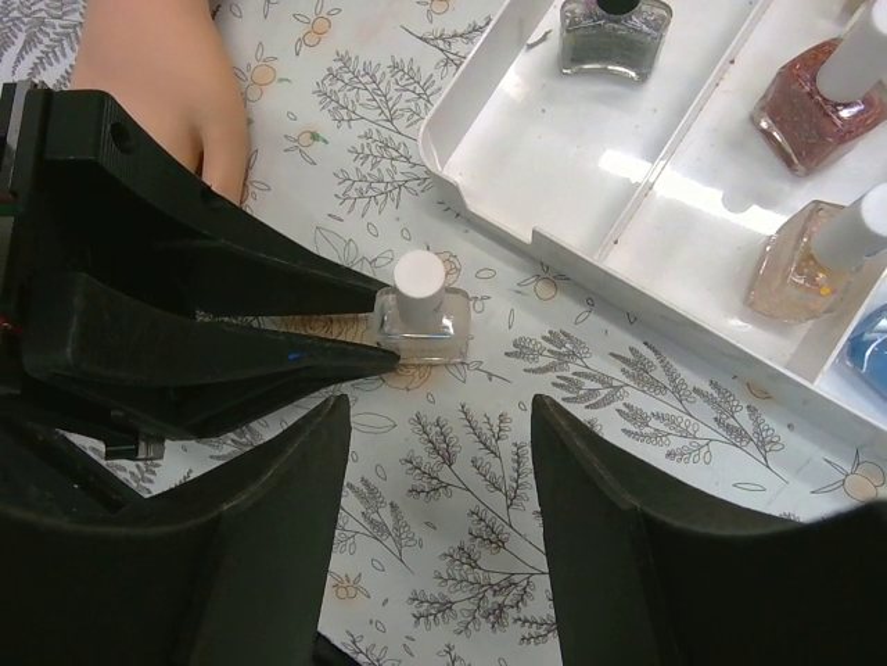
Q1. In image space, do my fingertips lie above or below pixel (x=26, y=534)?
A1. Above.

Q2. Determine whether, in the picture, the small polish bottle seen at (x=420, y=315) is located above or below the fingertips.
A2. Above.

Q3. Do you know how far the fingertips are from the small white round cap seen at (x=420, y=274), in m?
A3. 0.039 metres.

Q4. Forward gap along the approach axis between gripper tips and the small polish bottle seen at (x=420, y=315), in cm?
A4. 3.7 centimetres.

